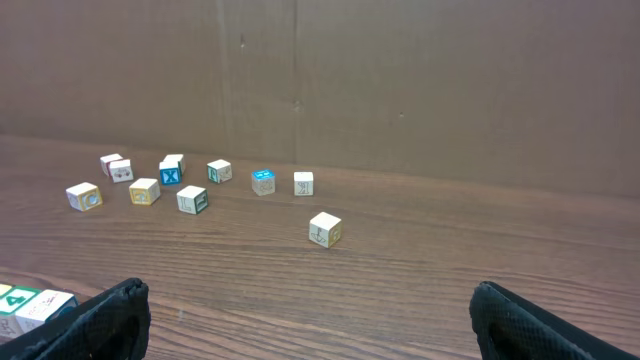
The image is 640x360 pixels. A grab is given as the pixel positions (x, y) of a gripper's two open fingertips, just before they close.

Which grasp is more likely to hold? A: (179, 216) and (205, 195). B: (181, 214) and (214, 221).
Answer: A

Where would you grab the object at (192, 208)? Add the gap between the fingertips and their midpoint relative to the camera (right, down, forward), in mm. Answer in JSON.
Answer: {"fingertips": [[172, 201], [216, 209]], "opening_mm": 77, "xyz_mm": [-183, 40, 483]}

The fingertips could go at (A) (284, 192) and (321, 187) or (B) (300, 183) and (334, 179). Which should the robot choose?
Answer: A

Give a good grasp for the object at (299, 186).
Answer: [[288, 190], [318, 189]]

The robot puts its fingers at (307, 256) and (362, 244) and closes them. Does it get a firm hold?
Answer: No

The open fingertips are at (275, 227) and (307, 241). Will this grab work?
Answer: No

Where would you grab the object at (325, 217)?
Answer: [[303, 225], [348, 248]]

